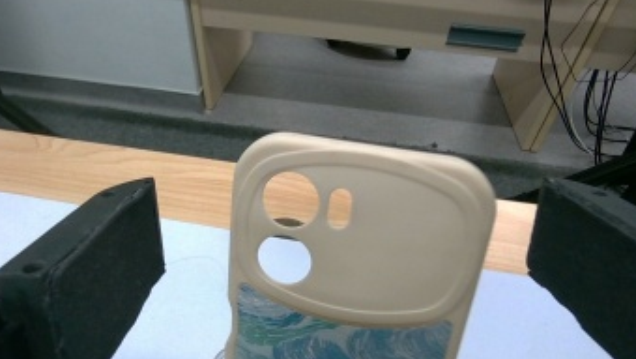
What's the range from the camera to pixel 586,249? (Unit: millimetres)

Its depth is about 75 millimetres.

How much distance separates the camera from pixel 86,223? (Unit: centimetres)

6.7 centimetres or so.

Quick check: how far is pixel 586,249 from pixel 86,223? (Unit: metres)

approx 0.088 metres

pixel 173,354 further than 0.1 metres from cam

Yes

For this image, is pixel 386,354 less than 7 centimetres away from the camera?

No

